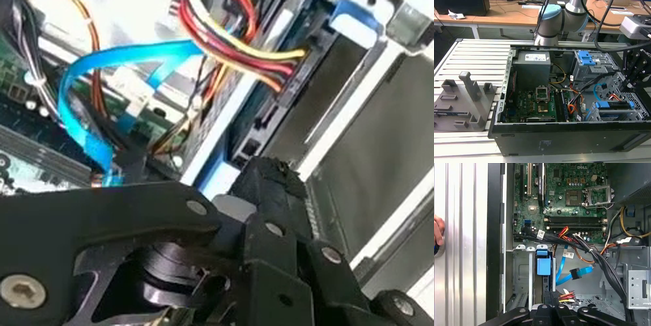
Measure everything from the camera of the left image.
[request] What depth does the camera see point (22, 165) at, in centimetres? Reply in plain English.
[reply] The range from the camera to point (22, 165) is 37.4 cm.
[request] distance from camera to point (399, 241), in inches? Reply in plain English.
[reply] Along the camera's viewing axis, point (399, 241) is 8.2 in out.
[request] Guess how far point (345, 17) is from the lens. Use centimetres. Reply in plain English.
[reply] In this image, the depth of point (345, 17) is roughly 18.0 cm.
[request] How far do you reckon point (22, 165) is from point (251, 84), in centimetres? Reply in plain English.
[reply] Between point (22, 165) and point (251, 84), the distance is 22.8 cm.
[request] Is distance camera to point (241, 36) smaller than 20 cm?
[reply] no
